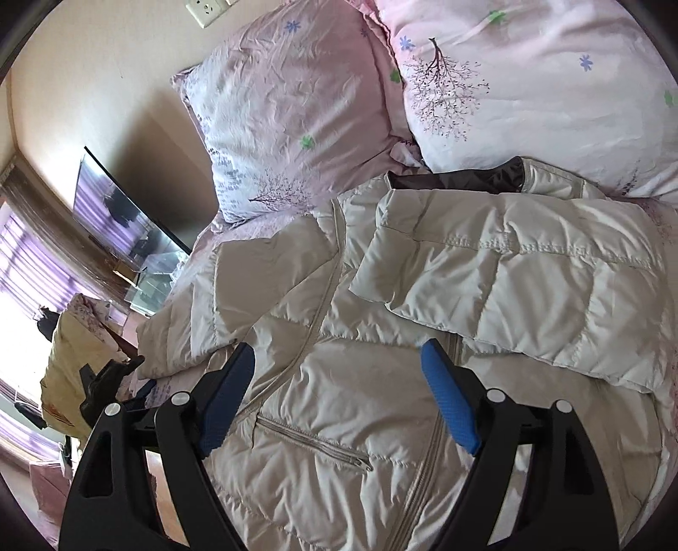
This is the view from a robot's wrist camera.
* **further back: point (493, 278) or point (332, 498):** Point (493, 278).
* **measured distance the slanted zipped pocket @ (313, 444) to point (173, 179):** 921 mm.
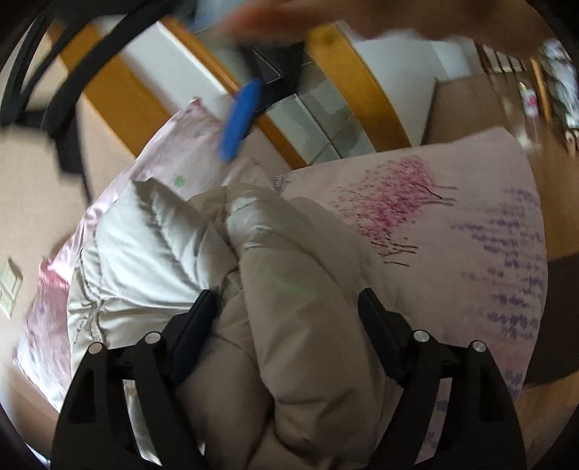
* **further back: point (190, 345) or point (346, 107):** Point (346, 107).
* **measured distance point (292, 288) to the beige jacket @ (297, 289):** 2 mm.
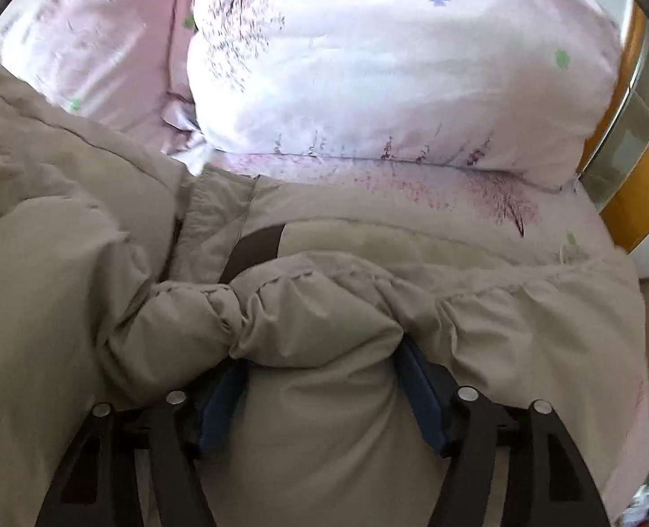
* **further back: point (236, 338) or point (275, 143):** Point (275, 143).
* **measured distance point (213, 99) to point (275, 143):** 91 mm.
